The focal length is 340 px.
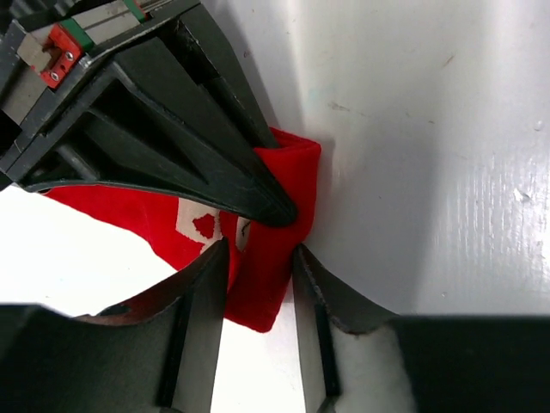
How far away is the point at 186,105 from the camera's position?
103 mm

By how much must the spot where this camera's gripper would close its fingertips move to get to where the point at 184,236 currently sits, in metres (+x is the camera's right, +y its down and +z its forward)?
(-0.040, -0.004, 0.024)

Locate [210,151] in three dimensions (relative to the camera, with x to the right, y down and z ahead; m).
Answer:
(-0.021, -0.019, 0.112)

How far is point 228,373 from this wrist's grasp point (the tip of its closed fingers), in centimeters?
9.1

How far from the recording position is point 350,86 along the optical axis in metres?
0.128

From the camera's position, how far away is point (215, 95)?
0.399 feet

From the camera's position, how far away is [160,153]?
0.118 m

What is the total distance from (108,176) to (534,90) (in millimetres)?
150

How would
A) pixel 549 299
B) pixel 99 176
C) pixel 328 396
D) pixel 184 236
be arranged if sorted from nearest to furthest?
pixel 328 396 < pixel 549 299 < pixel 99 176 < pixel 184 236

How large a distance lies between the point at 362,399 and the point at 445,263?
0.302 ft

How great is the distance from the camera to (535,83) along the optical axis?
10.0 centimetres

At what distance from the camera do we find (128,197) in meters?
0.192

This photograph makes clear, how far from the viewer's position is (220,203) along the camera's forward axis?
13.2cm

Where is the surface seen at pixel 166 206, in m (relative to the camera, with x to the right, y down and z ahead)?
(-0.056, -0.001, 0.175)

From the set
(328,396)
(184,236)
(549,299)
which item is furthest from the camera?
(184,236)

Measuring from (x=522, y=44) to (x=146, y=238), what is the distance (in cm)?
19.0

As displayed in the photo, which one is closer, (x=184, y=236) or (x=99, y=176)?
(x=99, y=176)

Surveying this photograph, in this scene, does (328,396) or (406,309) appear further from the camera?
(406,309)

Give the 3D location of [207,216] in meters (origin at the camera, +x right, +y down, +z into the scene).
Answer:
(-0.032, 0.004, 0.162)

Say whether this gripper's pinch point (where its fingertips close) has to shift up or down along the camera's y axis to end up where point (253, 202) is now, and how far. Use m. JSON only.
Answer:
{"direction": "up", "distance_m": 0.020}

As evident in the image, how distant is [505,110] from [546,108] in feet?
0.034

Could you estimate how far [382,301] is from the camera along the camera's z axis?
0.137 metres

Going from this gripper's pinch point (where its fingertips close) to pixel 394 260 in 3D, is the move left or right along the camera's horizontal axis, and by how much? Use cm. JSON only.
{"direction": "right", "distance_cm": 5.3}

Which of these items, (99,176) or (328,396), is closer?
(328,396)

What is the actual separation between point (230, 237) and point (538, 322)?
0.130 meters

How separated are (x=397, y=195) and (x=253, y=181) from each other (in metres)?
0.055

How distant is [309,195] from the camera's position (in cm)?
13.6
